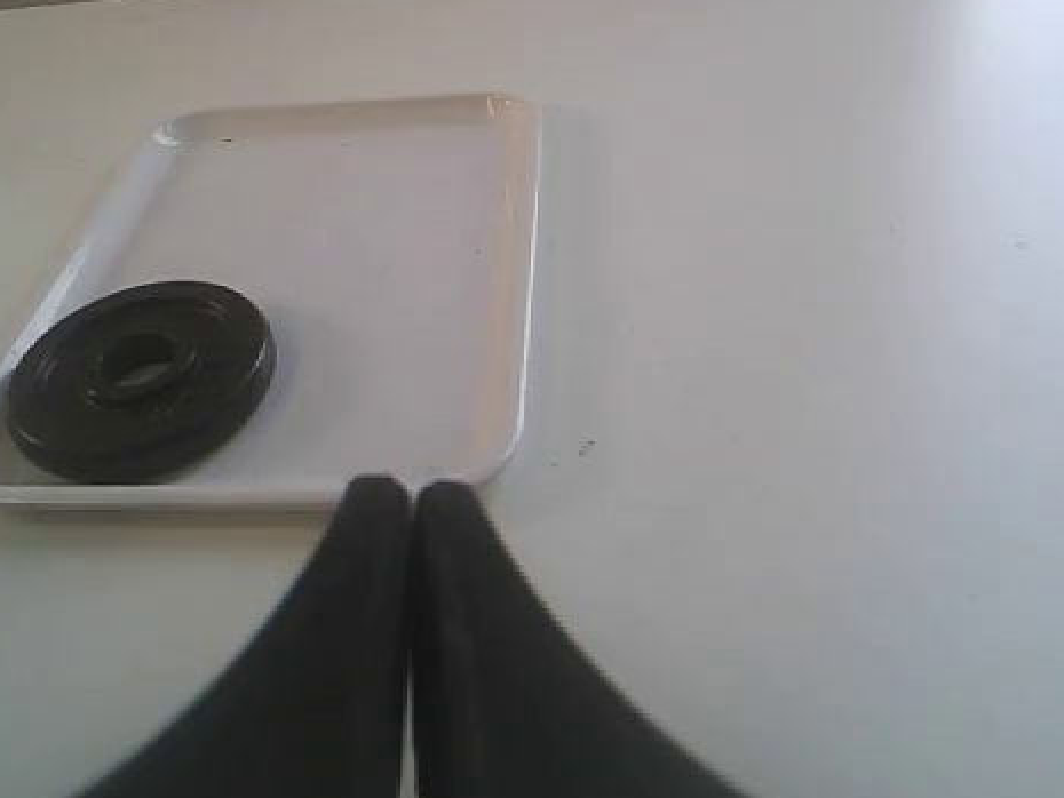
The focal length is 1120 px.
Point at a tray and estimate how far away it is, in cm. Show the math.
Location: (376, 222)
Opposite edges: (37, 300), (529, 300)
Size in pixels = 529 - 37 = 492 px
Physical size ~ 19.9 cm
Depth = focal length * physical size / size in pixels = 1120 * 19.9 / 492 = 45.3 cm
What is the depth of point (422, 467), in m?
0.36
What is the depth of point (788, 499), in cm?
32.3
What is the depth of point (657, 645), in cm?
29.1
